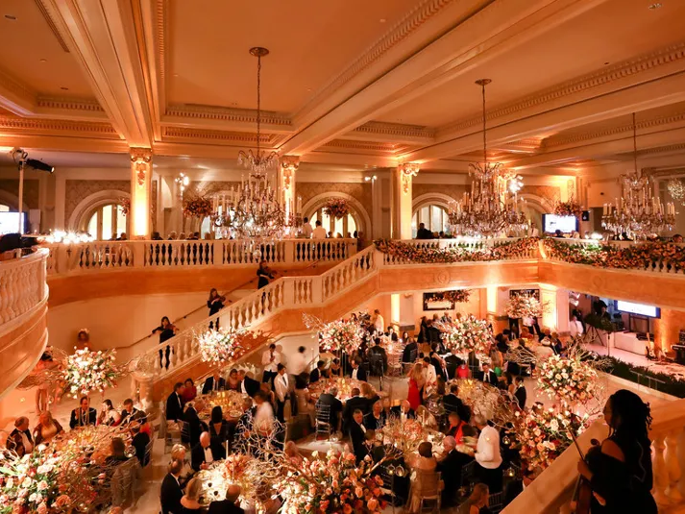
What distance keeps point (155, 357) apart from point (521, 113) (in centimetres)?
875

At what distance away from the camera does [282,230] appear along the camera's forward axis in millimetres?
6921

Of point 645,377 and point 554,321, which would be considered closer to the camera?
point 645,377

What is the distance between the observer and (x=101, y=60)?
5075mm

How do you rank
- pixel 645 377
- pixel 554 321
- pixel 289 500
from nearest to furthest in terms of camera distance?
pixel 289 500 < pixel 645 377 < pixel 554 321

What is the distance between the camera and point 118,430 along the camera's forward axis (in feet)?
18.2

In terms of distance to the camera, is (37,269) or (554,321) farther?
(554,321)

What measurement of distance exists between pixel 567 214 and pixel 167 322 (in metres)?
14.2

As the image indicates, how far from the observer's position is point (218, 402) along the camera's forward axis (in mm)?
7022

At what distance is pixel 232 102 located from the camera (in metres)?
8.82

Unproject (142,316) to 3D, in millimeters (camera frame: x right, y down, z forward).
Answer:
(-4696, 1396, 10111)

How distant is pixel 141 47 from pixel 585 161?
15.1m

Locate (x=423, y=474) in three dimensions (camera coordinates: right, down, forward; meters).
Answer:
(0.90, 2.44, 4.99)

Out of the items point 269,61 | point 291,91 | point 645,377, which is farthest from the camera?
point 645,377

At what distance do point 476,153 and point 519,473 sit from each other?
10.8m

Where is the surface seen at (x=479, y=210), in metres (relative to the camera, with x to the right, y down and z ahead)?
(2.14, -0.72, 6.99)

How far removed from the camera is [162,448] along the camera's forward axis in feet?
23.1

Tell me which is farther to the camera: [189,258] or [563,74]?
[189,258]

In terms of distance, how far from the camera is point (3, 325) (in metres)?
3.82

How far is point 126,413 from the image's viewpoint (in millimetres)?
6194

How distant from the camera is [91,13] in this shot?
4.00 meters

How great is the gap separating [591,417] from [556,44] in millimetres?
4846

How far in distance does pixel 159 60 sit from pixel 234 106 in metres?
2.94
